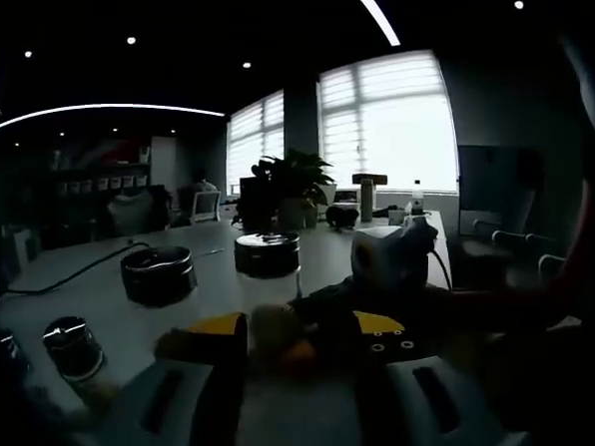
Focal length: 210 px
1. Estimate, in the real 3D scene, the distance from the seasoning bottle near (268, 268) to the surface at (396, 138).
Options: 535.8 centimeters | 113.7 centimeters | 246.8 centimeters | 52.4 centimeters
246.8 centimeters
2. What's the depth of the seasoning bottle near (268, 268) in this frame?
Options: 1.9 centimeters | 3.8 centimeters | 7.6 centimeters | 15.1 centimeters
15.1 centimeters
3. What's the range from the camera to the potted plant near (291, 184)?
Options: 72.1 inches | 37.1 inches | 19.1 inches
37.1 inches
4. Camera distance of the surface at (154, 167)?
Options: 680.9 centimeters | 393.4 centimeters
393.4 centimeters
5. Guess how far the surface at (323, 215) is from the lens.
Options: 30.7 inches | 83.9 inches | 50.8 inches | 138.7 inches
50.8 inches
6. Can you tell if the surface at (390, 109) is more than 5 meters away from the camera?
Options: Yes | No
No
